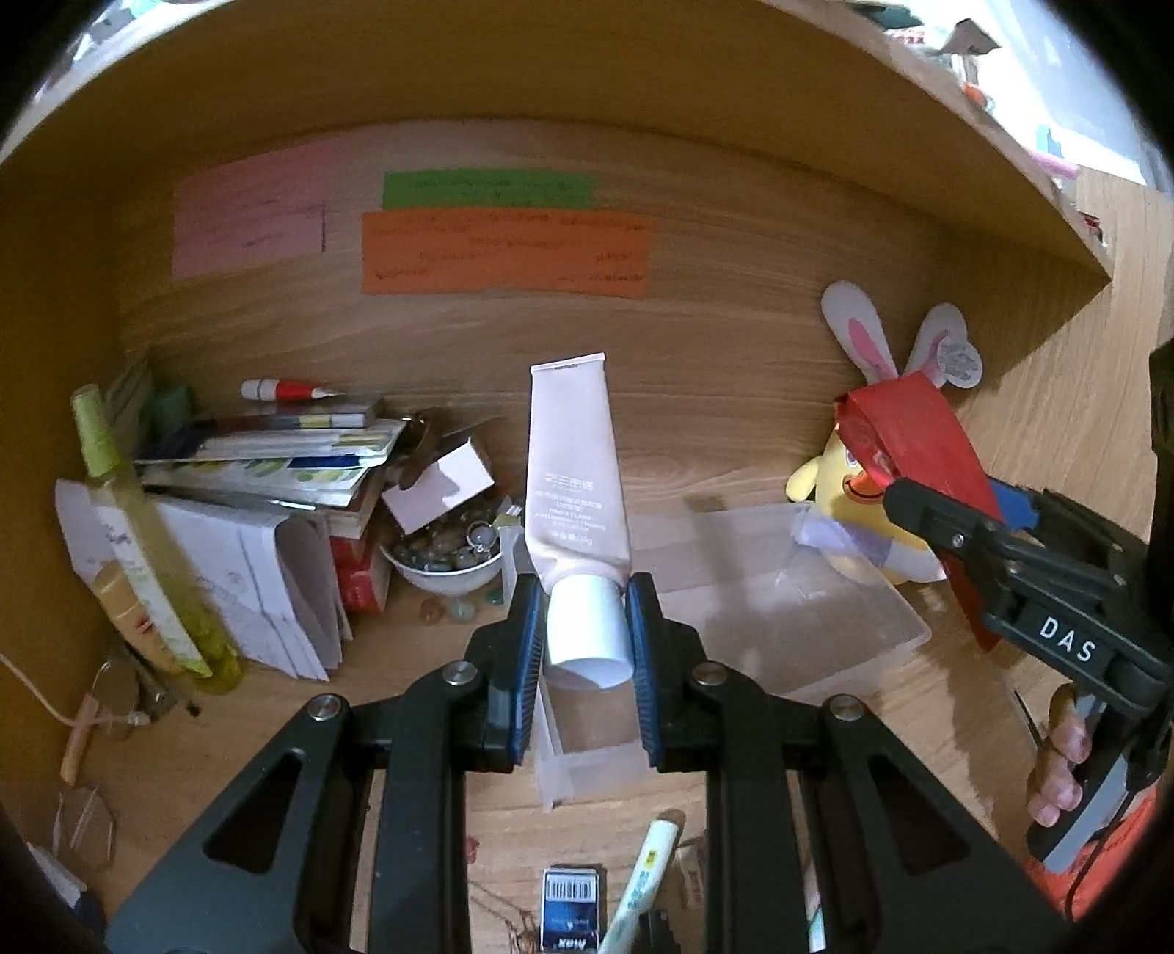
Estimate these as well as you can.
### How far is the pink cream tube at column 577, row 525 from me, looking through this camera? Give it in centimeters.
13

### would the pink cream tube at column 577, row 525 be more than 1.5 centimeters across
yes

